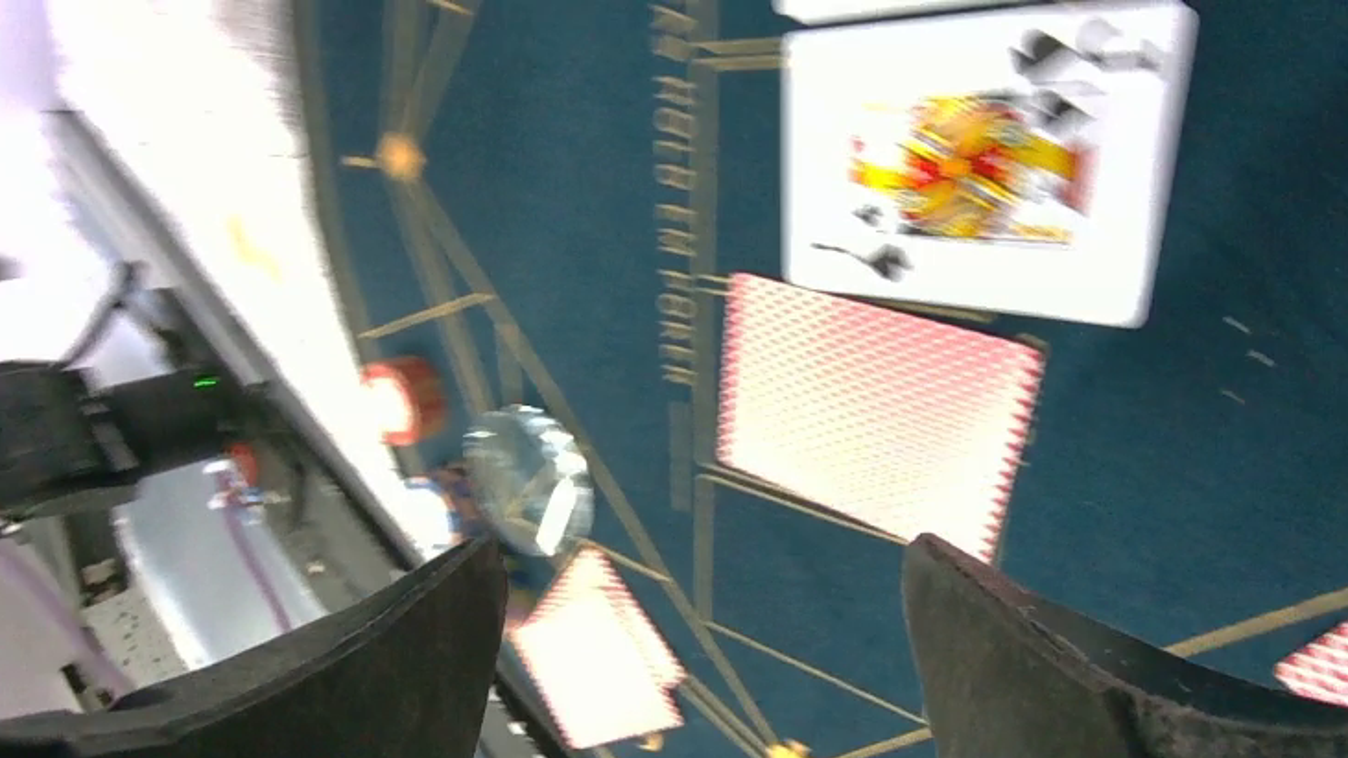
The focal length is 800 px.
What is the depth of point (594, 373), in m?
0.291
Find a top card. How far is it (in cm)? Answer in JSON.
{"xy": [983, 124], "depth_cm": 17.9}
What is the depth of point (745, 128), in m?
0.219
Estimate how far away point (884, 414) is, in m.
0.218
